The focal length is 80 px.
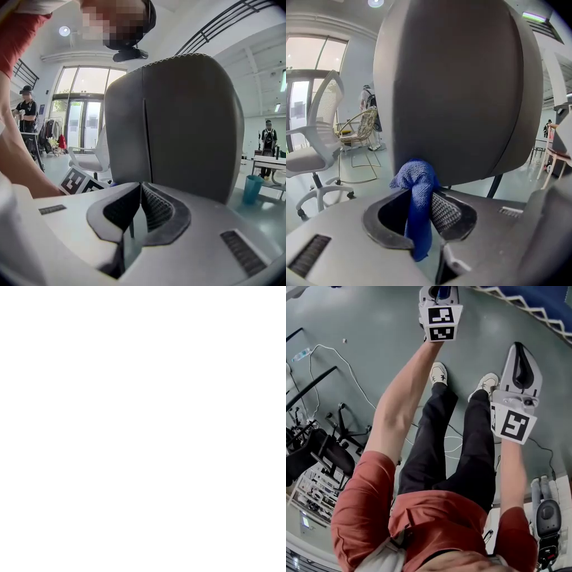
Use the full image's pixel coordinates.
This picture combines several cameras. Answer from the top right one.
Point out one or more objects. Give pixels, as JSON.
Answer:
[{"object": "wire chair", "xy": [361, 130]}, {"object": "white office chair", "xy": [311, 150]}]

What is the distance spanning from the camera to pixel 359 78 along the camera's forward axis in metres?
2.135

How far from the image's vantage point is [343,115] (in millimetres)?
2015

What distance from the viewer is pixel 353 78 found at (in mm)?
1940

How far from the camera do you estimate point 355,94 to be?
7.216 ft

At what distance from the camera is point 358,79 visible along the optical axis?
6.970 feet
